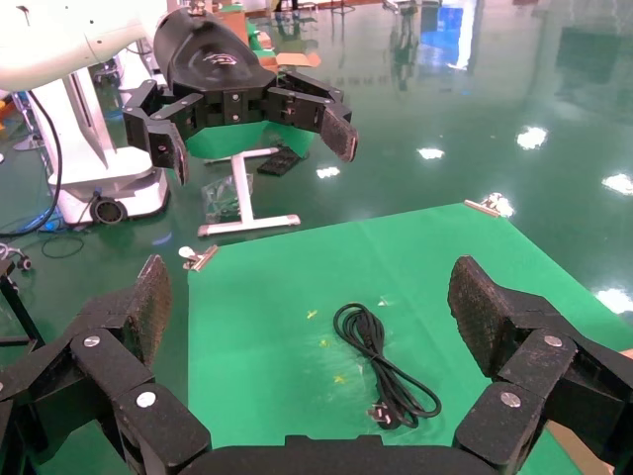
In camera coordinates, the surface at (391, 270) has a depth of 0.715 m.
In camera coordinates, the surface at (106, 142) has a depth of 2.142 m.
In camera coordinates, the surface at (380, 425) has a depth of 0.484 m.
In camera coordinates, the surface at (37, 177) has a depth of 2.724 m.
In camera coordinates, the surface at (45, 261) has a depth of 1.964 m.
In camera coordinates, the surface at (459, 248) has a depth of 0.765 m.
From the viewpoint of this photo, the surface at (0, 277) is 1.096 m away.
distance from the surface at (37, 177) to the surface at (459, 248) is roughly 2.910 m
